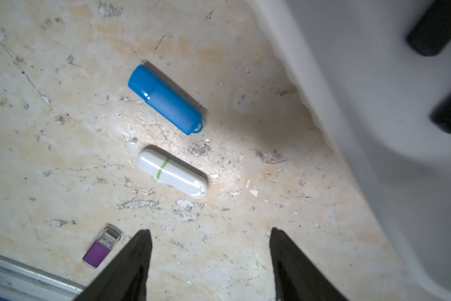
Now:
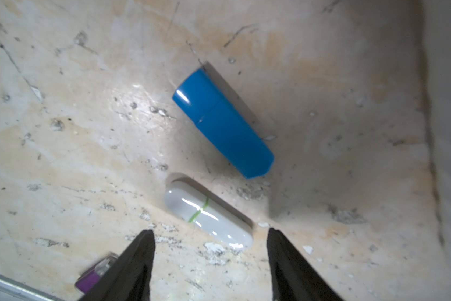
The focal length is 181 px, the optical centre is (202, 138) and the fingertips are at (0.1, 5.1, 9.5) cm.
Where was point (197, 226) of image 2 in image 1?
[167, 186]
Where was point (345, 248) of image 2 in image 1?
[281, 186]
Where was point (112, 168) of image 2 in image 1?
[100, 147]
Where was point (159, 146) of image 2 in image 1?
[128, 124]
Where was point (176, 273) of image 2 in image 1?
[161, 235]
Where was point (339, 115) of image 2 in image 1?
[238, 80]
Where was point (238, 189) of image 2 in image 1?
[189, 148]
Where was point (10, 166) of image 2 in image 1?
[29, 158]
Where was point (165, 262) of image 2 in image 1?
[150, 225]
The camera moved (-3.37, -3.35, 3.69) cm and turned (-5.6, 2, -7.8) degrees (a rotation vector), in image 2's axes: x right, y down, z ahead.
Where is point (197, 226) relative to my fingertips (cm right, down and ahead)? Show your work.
Same point in image 1: (167, 186)
Lens distortion: small
Corrected for the turn = (167, 186) rotated by (5.6, -2, 7.8) degrees = (156, 162)
Shift in y = 162 - 226 = -64 px
Pixels from centre = 162 - 138 = 24 px
Depth = (focal length * move down - pixels from centre * move ahead) / shift = (181 * (-3.35) - 24 * 3.69) / (-64) = (-606.35 - 88.56) / (-64) = -694.91 / (-64) = 10.9 cm
Right of the camera ~ -0.3 cm
Down from the camera ~ 4.9 cm
Offset = (right, down, depth) - fingertips = (-0.3, 4.9, 10.9) - (0.1, 5.1, 9.5) = (-0.4, -0.2, 1.4) cm
Between the fingers? maybe
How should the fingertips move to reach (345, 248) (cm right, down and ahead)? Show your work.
Same point in image 1: (281, 186)
Lens distortion: small
Corrected for the turn = (281, 186) rotated by (5.6, -2, 7.8) degrees = (266, 176)
Shift in x = 266 - 345 = -79 px
Pixels from centre = 266 - 202 = 64 px
Depth = (focal length * move right - pixels from centre * move ahead) / shift = (181 * (-3.37) - 64 * 3.69) / (-79) = (-609.97 - 236.16) / (-79) = -846.13 / (-79) = 10.7 cm
Right of the camera ~ 8.5 cm
Down from the camera ~ 6.1 cm
Offset = (right, down, depth) - fingertips = (8.5, 6.1, 10.7) - (0.1, 5.1, 9.5) = (8.4, 1.0, 1.2) cm
Between the fingers? no
